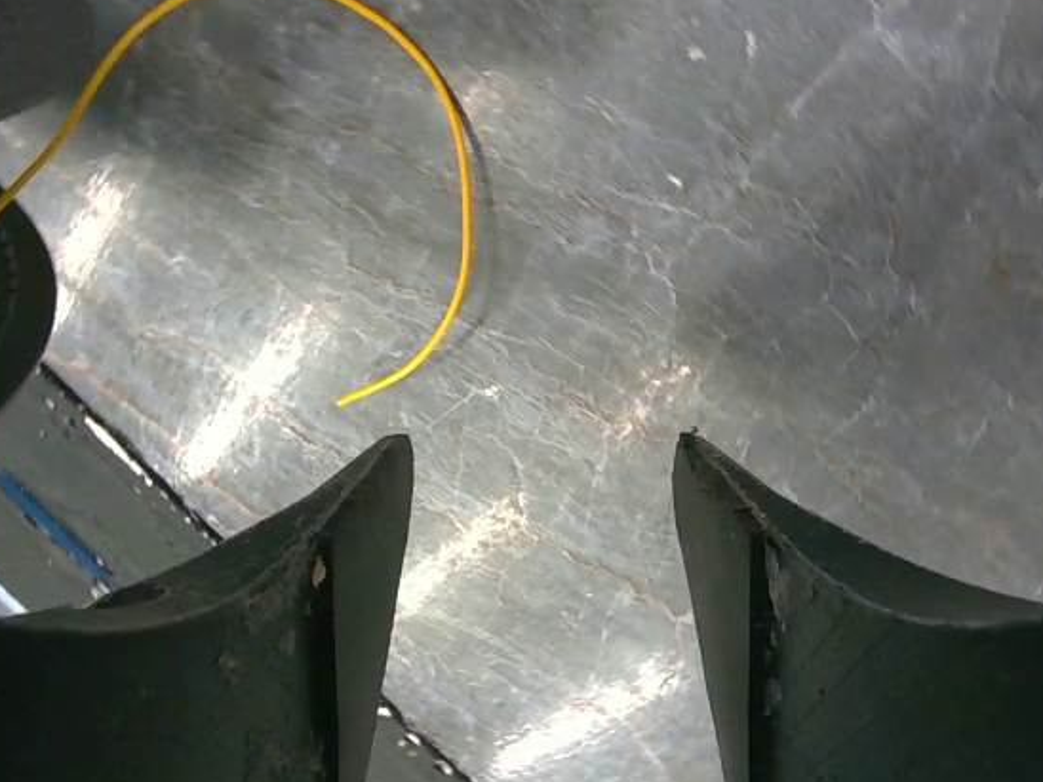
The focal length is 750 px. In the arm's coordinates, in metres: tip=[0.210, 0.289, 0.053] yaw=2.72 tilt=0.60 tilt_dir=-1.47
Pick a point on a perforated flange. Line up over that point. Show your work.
Perforated flange: pixel (18, 18)
Spot straight below the gripper: (595, 378)
Gap right in the picture ~ -0.118 m
Gap up in the picture ~ 0.084 m
Picture right, in the arm's axes = (cos(yaw), sin(yaw)) = (cos(2.72), sin(2.72)) = (-0.912, 0.409)
Picture up, in the arm's axes = (-sin(yaw), cos(yaw)) = (-0.409, -0.912)
Move = gap right * picture right + gap up * picture up = -0.118 * (-0.912, 0.409) + 0.084 * (-0.409, -0.912) = (0.073, -0.125) m
Target = tip + move = (0.210, 0.289) + (0.073, -0.125) = (0.283, 0.164) m
Distance to move = sqrt(0.073**2 + (-0.125)**2) = 0.145 m
Lined up to begin with (within 0.02 m)? 0.145 >= 0.02, so no
